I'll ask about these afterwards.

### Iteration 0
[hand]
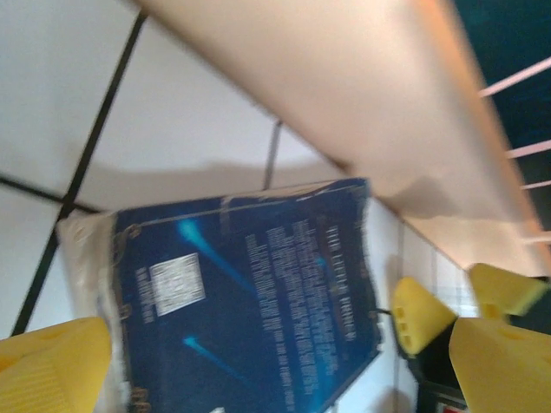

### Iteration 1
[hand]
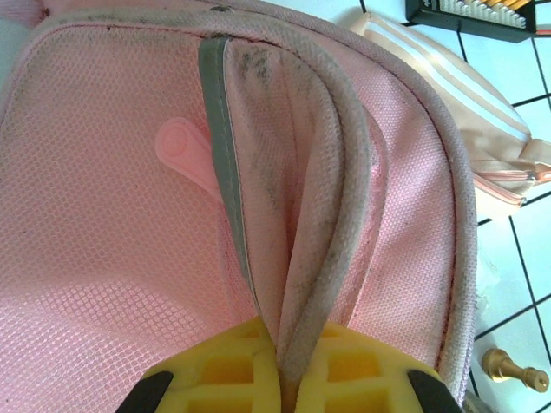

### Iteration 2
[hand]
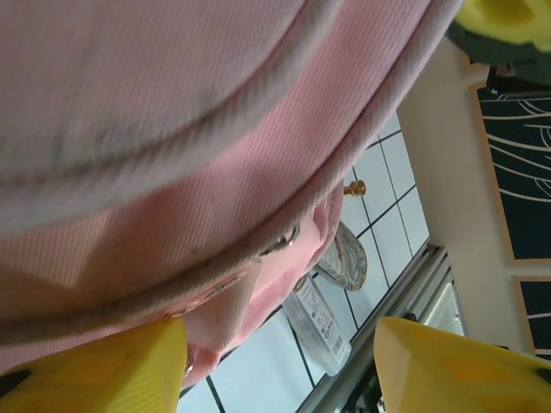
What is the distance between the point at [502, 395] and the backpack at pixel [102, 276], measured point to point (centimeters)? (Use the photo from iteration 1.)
38.5 centimeters

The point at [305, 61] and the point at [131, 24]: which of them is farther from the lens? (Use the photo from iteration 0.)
the point at [305, 61]

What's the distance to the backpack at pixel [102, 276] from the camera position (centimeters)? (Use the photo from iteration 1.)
11.4 centimeters

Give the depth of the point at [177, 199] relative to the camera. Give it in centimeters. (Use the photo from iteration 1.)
10.7 centimeters

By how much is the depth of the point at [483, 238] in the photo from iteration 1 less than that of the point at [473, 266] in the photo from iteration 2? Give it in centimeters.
32.9 centimeters

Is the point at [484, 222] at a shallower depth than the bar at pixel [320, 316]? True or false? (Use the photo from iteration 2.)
false

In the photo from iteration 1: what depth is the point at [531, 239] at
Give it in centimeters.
35.2 centimeters

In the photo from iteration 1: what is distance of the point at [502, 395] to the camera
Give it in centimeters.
32.8 centimeters

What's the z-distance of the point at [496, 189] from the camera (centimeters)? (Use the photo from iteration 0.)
28.2 centimeters

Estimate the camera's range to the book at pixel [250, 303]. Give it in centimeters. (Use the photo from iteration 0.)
17.3 centimeters

